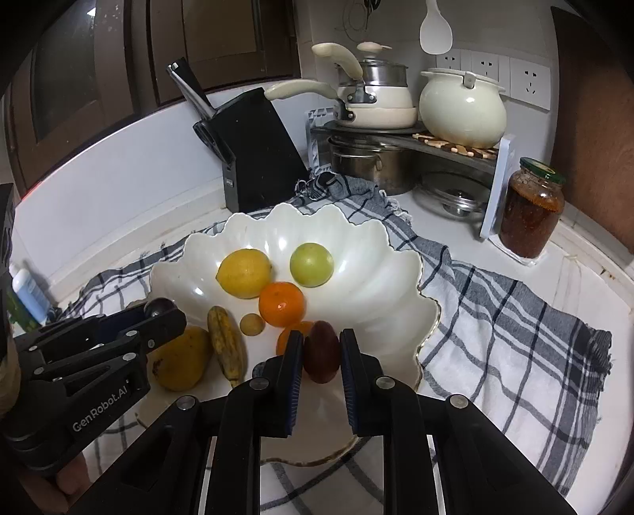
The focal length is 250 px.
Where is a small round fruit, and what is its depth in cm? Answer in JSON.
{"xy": [311, 260], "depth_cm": 25.5}
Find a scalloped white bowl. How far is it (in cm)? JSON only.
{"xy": [373, 296], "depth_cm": 24.4}
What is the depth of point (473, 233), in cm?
35.3
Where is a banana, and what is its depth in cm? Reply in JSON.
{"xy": [228, 346], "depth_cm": 19.3}
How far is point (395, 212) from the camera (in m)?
0.396
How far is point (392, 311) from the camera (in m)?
0.216
